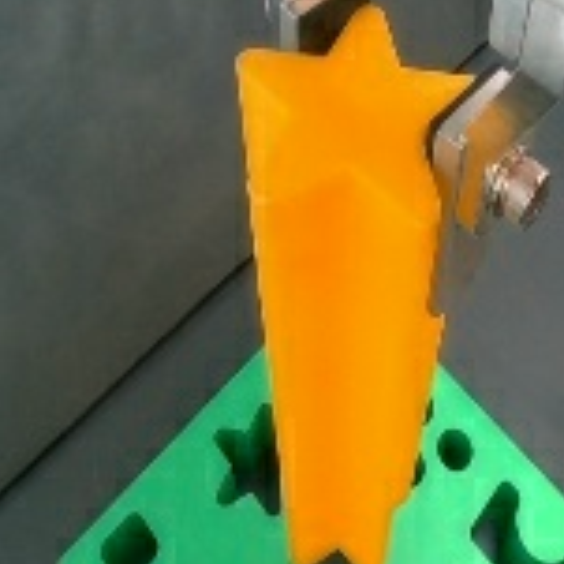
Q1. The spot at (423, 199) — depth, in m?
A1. Roughly 0.110 m.

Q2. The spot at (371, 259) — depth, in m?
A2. Roughly 0.122 m.

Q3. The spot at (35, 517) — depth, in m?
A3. Roughly 0.398 m.

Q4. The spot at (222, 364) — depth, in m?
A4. Roughly 0.444 m.

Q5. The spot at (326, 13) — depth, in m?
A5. Roughly 0.136 m.

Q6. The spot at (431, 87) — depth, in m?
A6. Roughly 0.125 m.

